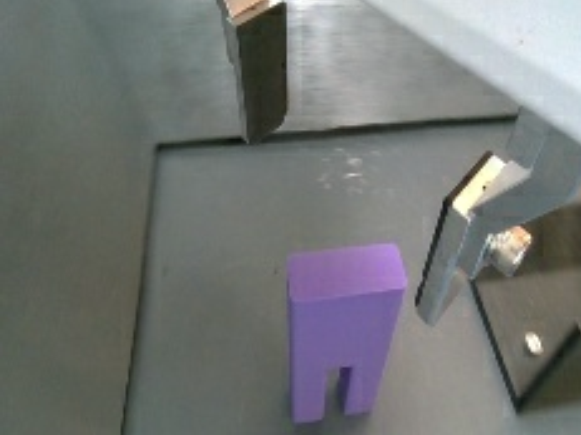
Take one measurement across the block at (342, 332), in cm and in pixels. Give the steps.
True size ~ 5.2 cm
Endpoints: (291, 334), (394, 331)
Size in the image = sqrt((394 - 291)**2 + (334 - 331)**2) = 103 px
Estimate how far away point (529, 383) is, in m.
0.260
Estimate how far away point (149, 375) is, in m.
0.261
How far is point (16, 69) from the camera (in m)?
0.263
